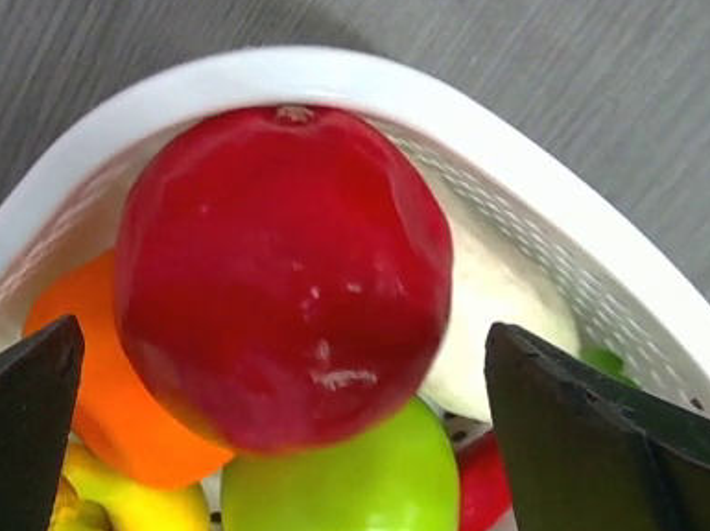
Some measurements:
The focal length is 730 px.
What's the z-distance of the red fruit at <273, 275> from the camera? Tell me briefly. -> The range from the camera to the red fruit at <273, 275> is 13.4 cm.
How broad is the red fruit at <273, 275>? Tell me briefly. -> The estimated width of the red fruit at <273, 275> is 7.0 cm.
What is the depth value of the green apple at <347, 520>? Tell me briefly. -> The camera sees the green apple at <347, 520> at a depth of 20.9 cm.
